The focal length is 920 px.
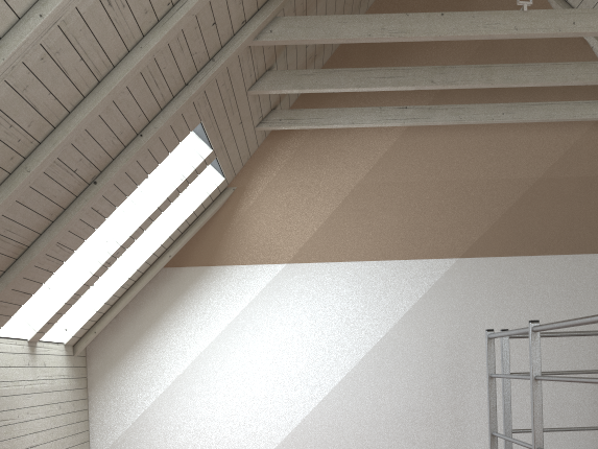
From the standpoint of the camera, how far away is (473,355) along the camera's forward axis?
209 inches

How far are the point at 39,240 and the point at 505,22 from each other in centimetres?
186

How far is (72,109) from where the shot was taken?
276 centimetres

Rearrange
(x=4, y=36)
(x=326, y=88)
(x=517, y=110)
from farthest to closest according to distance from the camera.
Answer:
1. (x=517, y=110)
2. (x=326, y=88)
3. (x=4, y=36)

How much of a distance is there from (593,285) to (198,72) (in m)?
3.00

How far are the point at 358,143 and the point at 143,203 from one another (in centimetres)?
132

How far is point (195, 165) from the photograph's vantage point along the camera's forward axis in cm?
435

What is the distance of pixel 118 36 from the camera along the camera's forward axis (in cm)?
265

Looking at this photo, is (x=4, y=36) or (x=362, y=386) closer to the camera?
(x=4, y=36)

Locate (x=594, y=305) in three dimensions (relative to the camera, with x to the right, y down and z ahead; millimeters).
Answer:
(1738, 470, 5350)

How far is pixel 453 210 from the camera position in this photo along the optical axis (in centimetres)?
526

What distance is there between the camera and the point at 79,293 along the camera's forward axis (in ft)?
14.2

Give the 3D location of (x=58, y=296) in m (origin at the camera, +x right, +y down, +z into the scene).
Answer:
(-1.10, 0.33, 4.26)

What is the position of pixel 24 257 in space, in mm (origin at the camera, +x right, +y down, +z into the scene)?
(-969, 120, 3302)

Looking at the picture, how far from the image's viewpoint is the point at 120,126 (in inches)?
125

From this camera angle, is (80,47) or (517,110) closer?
(80,47)

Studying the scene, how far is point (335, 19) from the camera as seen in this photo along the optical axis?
3.50 meters

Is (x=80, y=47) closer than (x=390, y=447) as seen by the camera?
Yes

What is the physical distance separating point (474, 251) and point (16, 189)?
3.23 m

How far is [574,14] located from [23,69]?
2065 mm

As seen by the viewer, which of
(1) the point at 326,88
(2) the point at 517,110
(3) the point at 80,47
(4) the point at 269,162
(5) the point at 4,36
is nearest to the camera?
(5) the point at 4,36

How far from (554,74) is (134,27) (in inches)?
82.3

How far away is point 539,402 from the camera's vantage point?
3104 millimetres
